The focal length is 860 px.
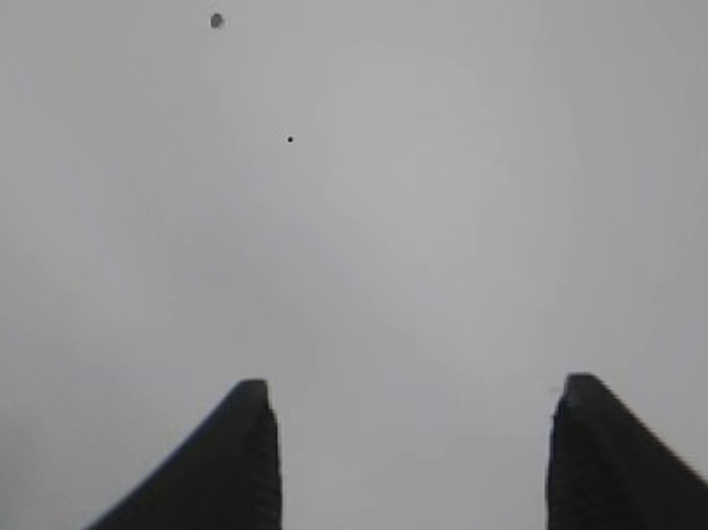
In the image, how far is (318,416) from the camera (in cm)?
37.0

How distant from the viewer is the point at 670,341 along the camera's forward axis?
15.62 inches

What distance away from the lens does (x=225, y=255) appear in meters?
0.365

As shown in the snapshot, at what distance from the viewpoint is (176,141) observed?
36.3cm

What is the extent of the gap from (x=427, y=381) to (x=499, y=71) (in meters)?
0.144

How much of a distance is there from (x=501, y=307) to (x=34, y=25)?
22.8 cm

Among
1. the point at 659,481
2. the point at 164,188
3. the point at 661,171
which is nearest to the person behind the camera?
the point at 659,481

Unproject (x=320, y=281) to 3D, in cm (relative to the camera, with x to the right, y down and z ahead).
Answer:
(-1.4, 0.7, 37.1)

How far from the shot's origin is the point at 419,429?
37.7 centimetres

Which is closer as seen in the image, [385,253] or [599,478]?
[599,478]

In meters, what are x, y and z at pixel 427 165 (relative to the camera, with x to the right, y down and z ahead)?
(0.033, -0.044, 0.380)

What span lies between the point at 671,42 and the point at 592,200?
0.289 ft

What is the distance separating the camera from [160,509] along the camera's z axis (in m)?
0.086

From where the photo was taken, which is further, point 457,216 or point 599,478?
point 457,216

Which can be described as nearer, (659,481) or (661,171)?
(659,481)

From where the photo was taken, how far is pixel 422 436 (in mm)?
377

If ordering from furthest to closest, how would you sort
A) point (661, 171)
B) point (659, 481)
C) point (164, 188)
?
1. point (661, 171)
2. point (164, 188)
3. point (659, 481)

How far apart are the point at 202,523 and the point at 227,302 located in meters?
0.283

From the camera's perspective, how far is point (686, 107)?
0.401 meters

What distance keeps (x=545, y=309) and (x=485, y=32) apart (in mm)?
129

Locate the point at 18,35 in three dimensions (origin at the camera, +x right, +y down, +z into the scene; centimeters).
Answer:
(-13.3, -9.2, 35.4)

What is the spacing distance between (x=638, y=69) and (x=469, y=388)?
0.170m

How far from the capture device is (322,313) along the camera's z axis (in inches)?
14.62
